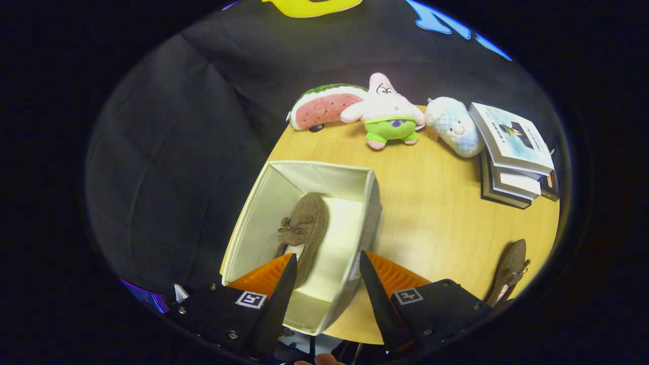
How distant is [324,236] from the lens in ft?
1.133

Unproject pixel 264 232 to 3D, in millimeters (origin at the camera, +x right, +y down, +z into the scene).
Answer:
(-124, 95, 293)

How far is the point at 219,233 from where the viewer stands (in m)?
0.746

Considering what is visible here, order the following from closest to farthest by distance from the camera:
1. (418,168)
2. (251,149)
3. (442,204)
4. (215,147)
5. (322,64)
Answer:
1. (442,204)
2. (418,168)
3. (322,64)
4. (215,147)
5. (251,149)

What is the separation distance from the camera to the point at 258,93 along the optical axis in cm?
63.4

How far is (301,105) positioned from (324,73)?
0.620ft

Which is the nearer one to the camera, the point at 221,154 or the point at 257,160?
the point at 221,154

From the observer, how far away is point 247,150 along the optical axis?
2.819 ft

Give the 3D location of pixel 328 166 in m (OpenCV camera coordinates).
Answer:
(-0.001, -0.037, 0.232)

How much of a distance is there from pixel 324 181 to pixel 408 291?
0.799 ft

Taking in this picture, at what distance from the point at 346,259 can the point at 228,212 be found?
2.537 feet

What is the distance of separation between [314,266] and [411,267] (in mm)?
205

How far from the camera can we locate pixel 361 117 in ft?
1.238

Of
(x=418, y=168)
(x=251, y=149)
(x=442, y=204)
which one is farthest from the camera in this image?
(x=251, y=149)

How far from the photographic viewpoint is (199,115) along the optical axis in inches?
20.95

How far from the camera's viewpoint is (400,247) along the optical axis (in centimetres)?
29.5

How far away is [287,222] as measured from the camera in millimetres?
338

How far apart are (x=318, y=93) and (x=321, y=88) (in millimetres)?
31

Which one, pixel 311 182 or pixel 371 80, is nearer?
pixel 311 182

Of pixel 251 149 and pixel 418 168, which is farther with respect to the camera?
pixel 251 149

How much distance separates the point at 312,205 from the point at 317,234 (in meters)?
0.068

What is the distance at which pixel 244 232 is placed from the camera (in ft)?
0.829

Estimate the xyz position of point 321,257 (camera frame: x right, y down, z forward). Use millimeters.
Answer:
(-16, 167, 326)
